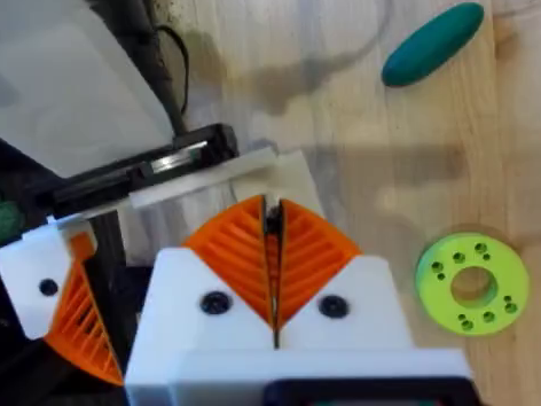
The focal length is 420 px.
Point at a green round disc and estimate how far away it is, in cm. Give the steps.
Pixel: (478, 314)
Edge pixels: (416, 284), (528, 284)
Span in pixels = 528 - 416 = 112 px
Real span ~ 9.0 cm
Distance = focal length * real span / span in pixels = 420 * 9.0 / 112 = 33.8 cm
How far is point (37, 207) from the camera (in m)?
0.206
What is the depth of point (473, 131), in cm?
35.6
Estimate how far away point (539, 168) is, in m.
0.352
